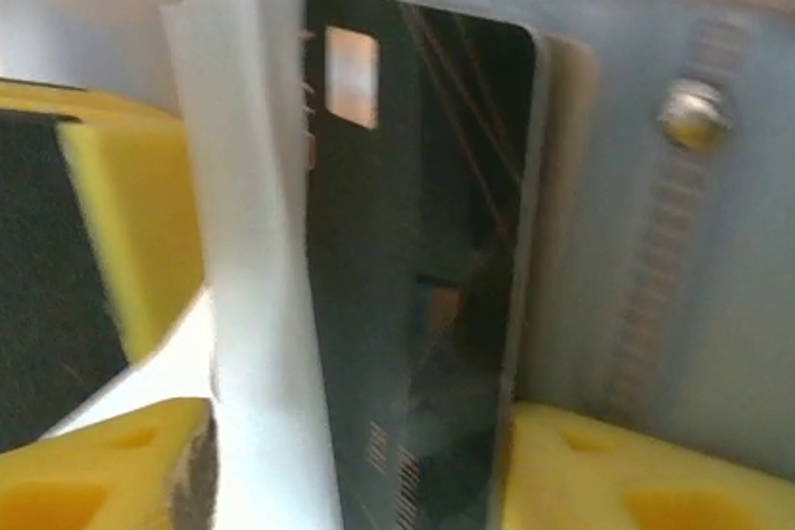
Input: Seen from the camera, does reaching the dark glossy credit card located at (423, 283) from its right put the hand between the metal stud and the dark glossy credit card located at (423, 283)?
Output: yes
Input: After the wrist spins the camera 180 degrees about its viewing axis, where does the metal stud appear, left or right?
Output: left
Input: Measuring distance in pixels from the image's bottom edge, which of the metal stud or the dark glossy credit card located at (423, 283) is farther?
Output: the metal stud
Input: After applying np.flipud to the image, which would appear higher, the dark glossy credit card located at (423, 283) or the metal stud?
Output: the dark glossy credit card
